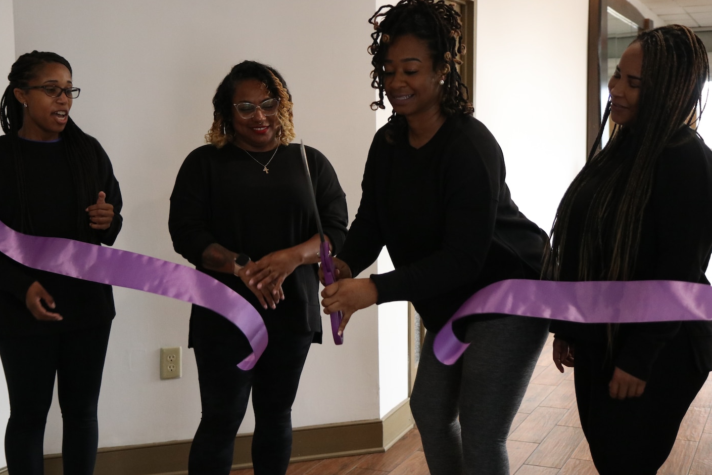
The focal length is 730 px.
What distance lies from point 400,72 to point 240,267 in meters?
0.75

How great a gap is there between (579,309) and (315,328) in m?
0.92

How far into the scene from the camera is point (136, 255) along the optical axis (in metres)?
2.11

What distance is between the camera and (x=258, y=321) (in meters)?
2.03

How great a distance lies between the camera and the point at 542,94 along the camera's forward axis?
18.1 feet

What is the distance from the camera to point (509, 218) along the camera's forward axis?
5.88 ft

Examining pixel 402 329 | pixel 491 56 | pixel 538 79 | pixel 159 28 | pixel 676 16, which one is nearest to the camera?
pixel 159 28

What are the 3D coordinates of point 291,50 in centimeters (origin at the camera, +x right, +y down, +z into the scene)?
(-27, -79, 306)

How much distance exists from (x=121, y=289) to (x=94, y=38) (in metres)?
0.98

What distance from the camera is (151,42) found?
2850mm

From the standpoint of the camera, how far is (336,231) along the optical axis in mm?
2310

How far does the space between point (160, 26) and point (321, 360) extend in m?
1.55

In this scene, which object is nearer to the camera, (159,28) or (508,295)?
(508,295)

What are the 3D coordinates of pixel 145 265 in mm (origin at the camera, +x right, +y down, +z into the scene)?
(-612, 82, 2120)

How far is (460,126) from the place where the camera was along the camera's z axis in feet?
5.70

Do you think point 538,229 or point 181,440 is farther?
point 181,440

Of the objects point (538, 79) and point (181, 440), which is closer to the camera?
point (181, 440)

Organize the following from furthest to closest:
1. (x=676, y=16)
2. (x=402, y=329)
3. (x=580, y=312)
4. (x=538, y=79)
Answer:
1. (x=676, y=16)
2. (x=538, y=79)
3. (x=402, y=329)
4. (x=580, y=312)

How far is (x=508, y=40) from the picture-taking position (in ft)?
15.5

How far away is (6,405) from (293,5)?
1.93 meters

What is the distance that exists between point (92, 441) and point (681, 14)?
1020 cm

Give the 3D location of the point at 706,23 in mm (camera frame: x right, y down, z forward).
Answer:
(5242, -3207, 10851)

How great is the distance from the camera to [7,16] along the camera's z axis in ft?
8.58
